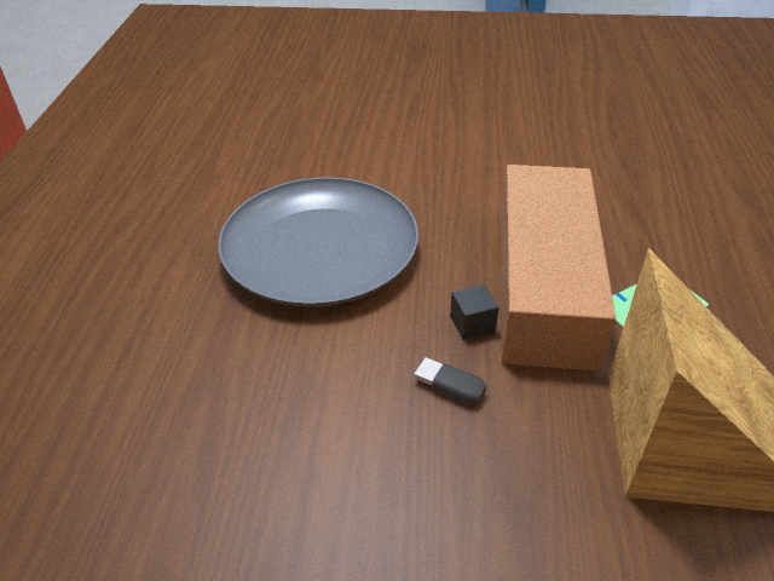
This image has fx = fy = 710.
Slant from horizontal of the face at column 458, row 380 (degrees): 1 deg
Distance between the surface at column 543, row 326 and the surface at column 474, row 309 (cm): 6.5 cm
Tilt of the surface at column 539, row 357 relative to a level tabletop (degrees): 90 deg
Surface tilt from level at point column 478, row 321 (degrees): 90 deg
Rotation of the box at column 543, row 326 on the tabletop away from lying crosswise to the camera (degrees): 83 deg
